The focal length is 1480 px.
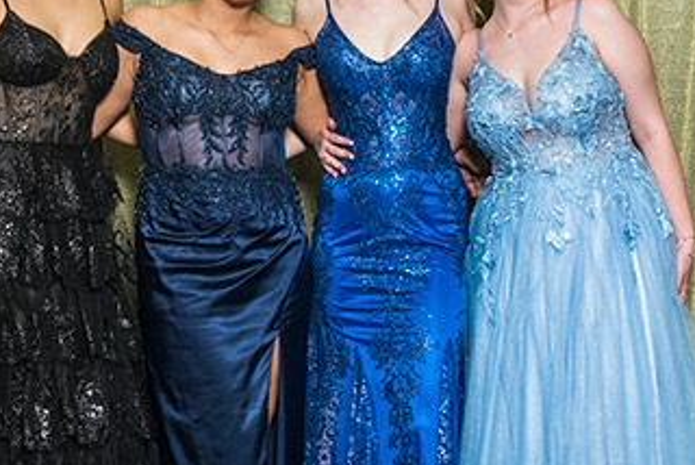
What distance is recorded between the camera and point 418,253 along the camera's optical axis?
10.8 feet

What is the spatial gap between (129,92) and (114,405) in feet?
2.38

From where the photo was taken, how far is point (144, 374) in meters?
3.34

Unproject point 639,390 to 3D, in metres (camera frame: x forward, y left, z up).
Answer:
(3.18, -0.62, -0.34)

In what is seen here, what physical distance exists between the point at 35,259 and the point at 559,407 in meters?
1.16

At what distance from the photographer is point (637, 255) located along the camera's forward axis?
3.24 m

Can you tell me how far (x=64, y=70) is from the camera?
10.4 feet

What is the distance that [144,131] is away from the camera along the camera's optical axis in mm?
3329

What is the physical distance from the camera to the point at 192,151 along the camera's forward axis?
3296 millimetres

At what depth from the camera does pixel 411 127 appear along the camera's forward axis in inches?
131

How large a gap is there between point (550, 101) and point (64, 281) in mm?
1121

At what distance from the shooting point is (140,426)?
10.5 ft

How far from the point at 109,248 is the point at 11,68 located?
45 cm

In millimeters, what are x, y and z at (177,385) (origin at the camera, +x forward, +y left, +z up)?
(3318, 385, -346)

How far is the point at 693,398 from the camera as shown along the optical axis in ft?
10.6

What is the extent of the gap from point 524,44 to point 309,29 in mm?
509

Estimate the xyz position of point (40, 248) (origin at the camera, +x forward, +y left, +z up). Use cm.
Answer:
(314, 66, -3)

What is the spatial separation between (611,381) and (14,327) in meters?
1.27
